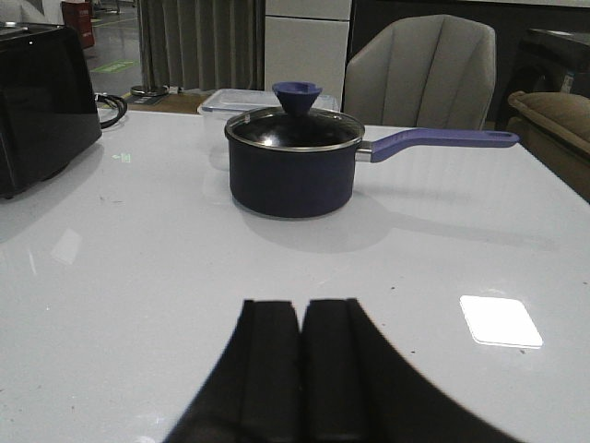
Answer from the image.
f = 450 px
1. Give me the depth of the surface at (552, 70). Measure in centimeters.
It's roughly 183 centimeters from the lens.
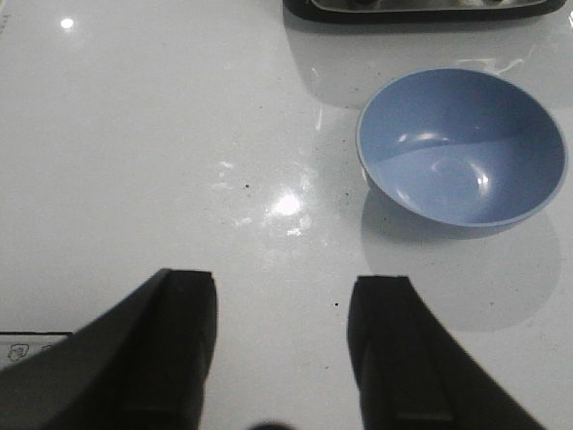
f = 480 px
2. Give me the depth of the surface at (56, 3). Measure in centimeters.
It's roughly 51 centimeters from the lens.
